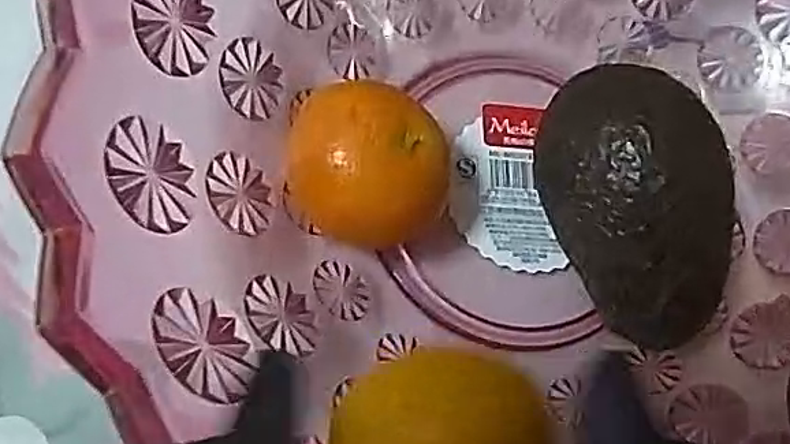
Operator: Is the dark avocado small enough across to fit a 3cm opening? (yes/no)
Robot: No
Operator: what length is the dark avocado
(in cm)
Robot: 8.0
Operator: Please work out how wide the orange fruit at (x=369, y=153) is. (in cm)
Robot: 4.3
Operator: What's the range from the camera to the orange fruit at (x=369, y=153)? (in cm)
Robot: 21.6
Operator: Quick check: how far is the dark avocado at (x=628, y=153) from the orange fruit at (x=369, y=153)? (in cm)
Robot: 6.8
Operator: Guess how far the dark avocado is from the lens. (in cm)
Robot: 22.0
